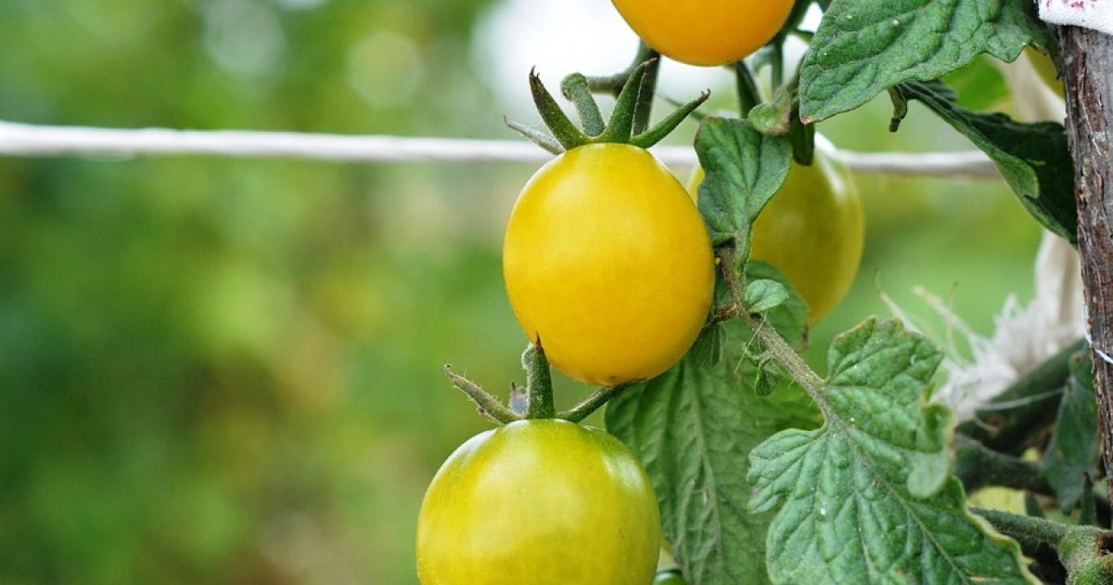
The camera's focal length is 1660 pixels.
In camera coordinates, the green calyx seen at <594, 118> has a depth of 25.1 cm.
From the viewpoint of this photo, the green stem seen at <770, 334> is 24.0 cm away.
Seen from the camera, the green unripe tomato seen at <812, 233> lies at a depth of 28.6 cm.
